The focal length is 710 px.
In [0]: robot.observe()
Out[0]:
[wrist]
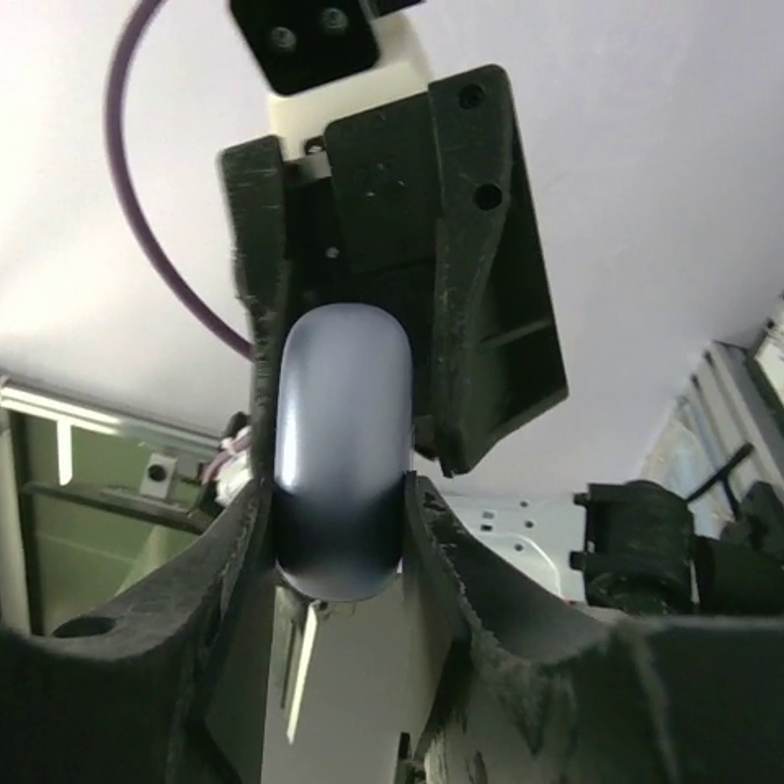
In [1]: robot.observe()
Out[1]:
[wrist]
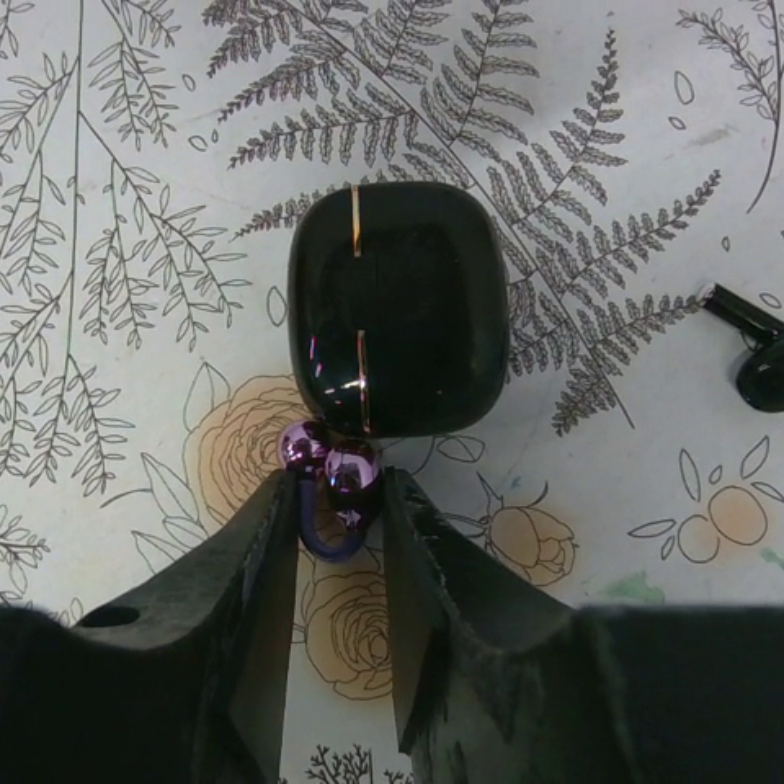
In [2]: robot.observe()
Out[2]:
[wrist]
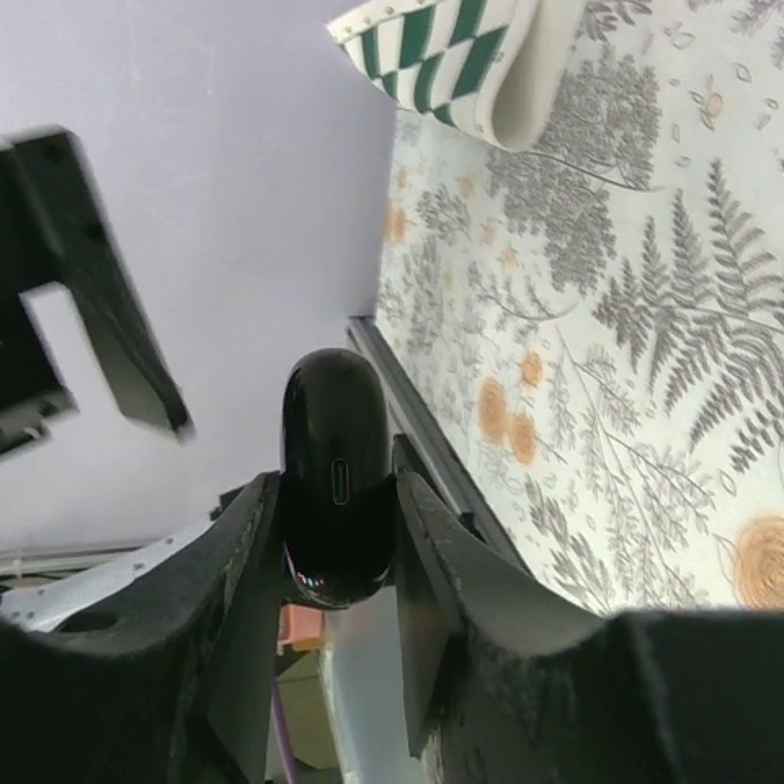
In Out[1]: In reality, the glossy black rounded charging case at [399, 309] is 4.4 centimeters wide.
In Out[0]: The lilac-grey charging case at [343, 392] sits 13.8 centimeters from the camera.
